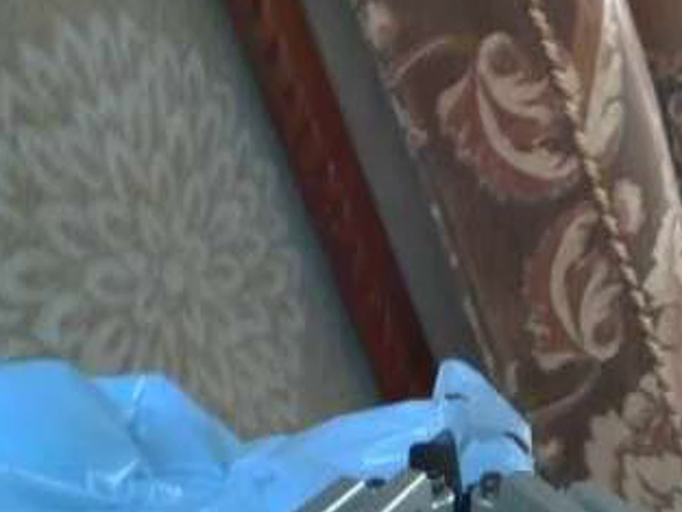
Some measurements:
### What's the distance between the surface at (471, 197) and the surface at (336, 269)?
Approx. 24.1 cm

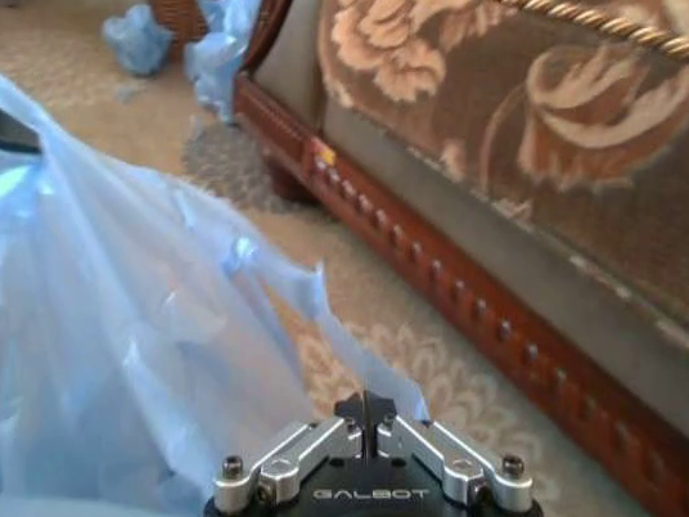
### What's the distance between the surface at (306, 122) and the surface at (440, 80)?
Approx. 34.9 cm

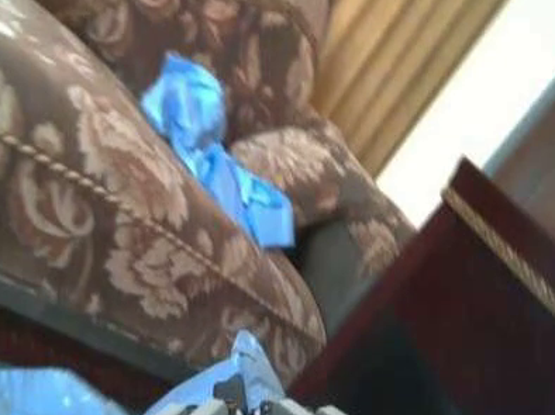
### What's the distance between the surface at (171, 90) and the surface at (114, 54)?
Approx. 19.8 cm

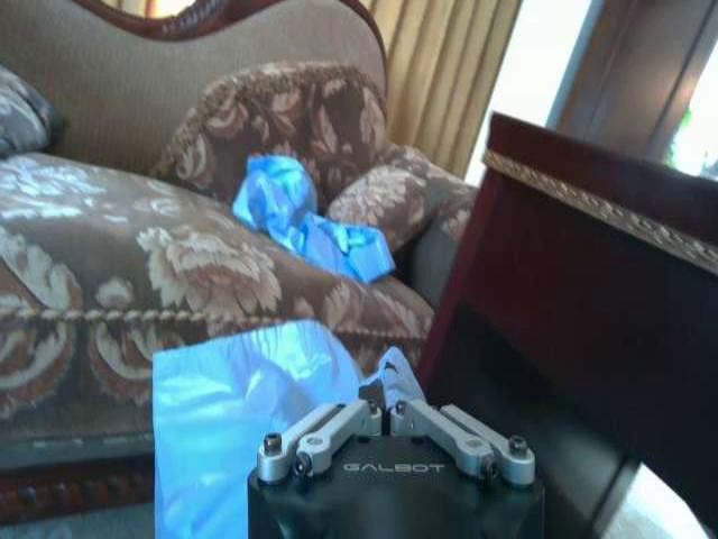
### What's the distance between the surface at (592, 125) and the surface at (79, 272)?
Approx. 235.2 cm

